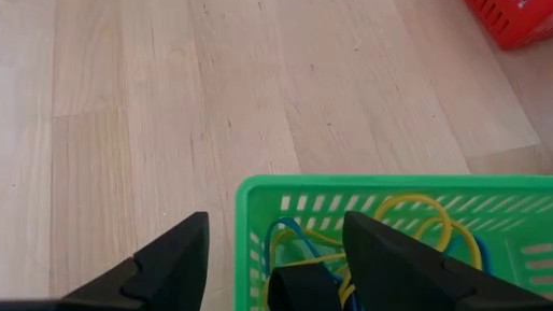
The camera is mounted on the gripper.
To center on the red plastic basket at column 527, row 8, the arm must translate right.
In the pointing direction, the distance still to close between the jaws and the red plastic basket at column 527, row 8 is twelve centimetres.
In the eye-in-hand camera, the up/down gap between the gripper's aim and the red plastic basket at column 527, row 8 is seven centimetres up.
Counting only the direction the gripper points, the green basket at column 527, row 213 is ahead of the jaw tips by four centimetres.
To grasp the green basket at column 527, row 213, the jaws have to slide right.
